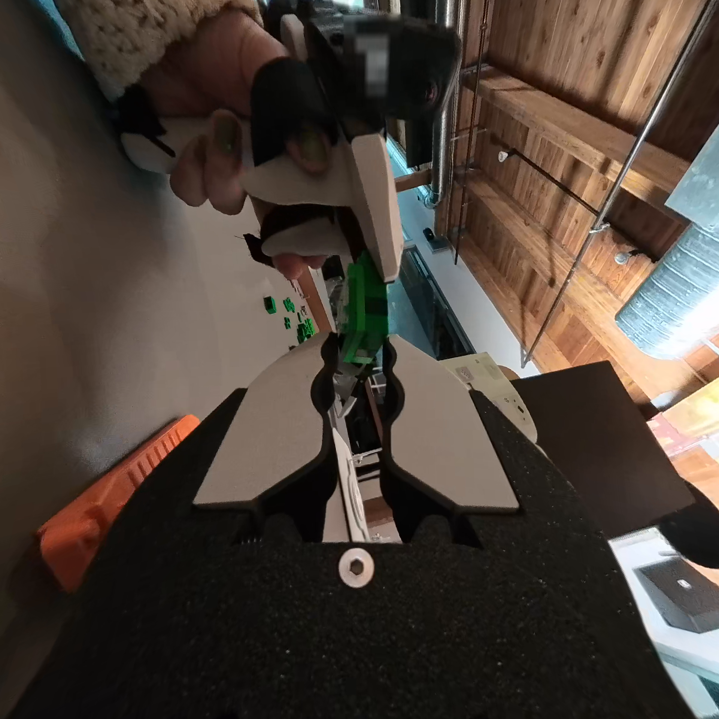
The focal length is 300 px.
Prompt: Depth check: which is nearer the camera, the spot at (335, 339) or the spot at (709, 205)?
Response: spot at (335, 339)

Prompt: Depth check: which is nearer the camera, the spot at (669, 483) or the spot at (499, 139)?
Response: spot at (669, 483)

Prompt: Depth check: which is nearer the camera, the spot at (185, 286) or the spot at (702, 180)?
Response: spot at (185, 286)

